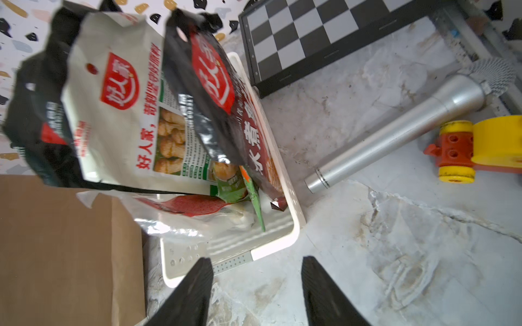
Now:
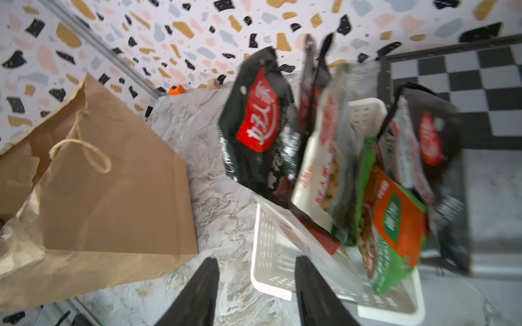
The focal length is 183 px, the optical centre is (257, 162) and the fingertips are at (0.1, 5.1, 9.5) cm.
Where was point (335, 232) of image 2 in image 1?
[216, 192]
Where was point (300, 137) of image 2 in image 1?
[57, 103]
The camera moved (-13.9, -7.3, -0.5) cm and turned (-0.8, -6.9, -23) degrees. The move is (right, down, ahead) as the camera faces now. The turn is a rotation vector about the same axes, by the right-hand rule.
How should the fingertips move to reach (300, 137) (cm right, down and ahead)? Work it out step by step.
Match in image 1: (57, 103)
Lens distortion: small
Corrected for the turn = (57, 103) rotated by (0.8, 6.9, 23) degrees = (132, 44)
Shift in x = 132 − 300 = -168 px
Pixels from centre = 132 − 257 = -125 px
Depth = (focal length × move right − pixels from centre × move ahead) / shift = (183 × (-13.9) − (-125) × (-0.5)) / (-168) = (-2543.7 − 62.5) / (-168) = -2606.2 / (-168) = 15.5 cm
Right of the camera = (x − centre x) × depth / focal length = (300 − 257) × 15.5 / 183 = 3.6 cm
Down from the camera = (y − centre y) × depth / focal length = (137 − 162) × 15.5 / 183 = -2.1 cm
From the fingertips = (right, down, depth) − fingertips = (3.6, -2.1, 15.5) − (0.1, 5.1, 9.5) = (3.5, -7.2, 6.0) cm
Would closing now pinch that exact spot? no
